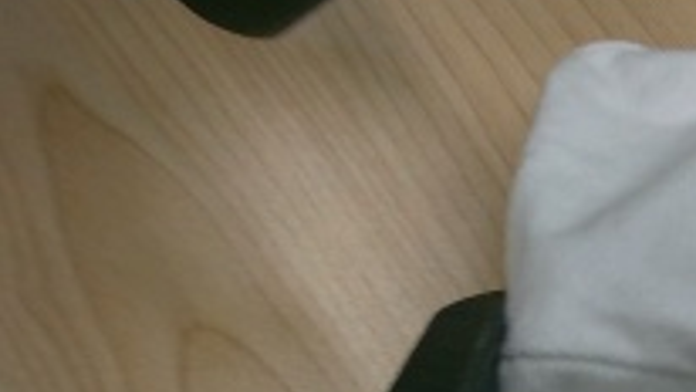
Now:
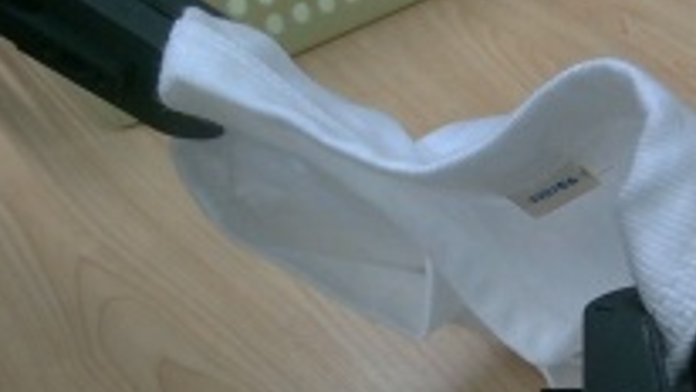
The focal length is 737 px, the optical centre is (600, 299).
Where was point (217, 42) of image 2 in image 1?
moved
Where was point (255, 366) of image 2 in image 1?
[227, 150]
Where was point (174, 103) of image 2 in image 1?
moved
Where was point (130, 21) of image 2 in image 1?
moved
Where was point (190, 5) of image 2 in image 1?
moved
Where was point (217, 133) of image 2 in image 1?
moved
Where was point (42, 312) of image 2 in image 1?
out of view
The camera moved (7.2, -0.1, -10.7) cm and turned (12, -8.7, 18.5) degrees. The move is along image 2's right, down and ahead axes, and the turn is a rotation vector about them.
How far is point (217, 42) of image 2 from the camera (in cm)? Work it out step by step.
Same point in image 1: it moved, so can't triangulate
Depth by eye ~ 13.7 cm
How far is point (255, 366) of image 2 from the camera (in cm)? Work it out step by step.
Same point in image 1: (227, 150)
Lens distortion: small
With the camera's turn undone = (227, 150) rotated by (-12, 8.7, -18.5) degrees = (357, 408)
Disparity in x = 357 - 255 = 102 px
Pixels from centre = 357 - 600 = -243 px
Depth = (focal length * move right - pixels from centre * move ahead) / disparity = (737 * 7.2 - (-243) * (-10.7)) / 102 = (5306.4 - 2600.1) / 102 = 2706.3 / 102 = 26.5 cm
